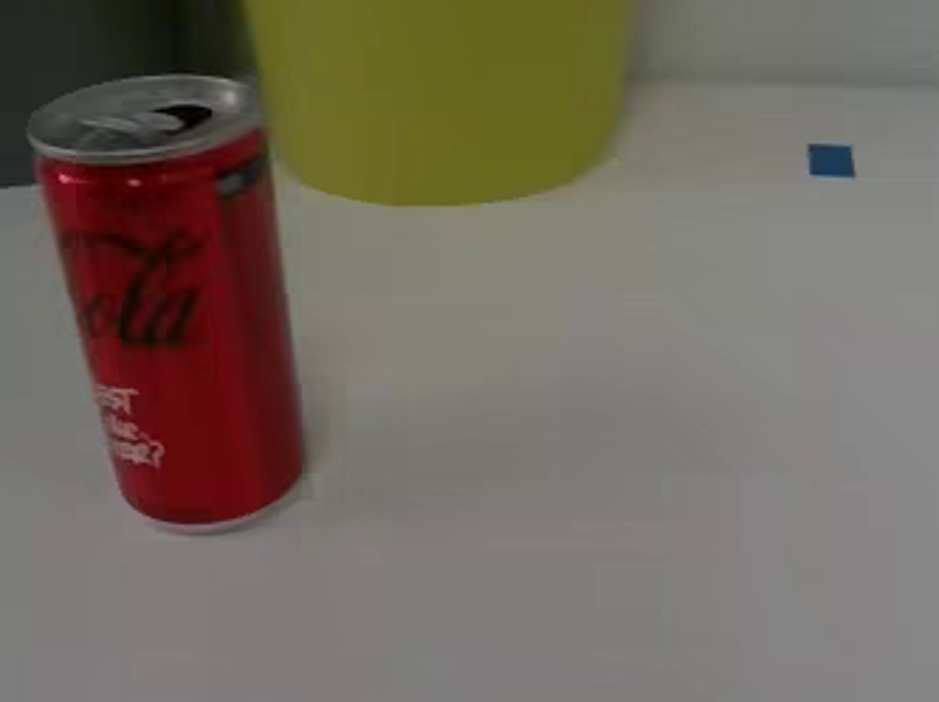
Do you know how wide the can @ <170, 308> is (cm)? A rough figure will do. Approx. 5 centimeters
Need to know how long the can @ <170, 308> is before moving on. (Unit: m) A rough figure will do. Approx. 0.11 meters
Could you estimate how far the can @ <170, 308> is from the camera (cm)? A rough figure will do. Approx. 25 centimeters
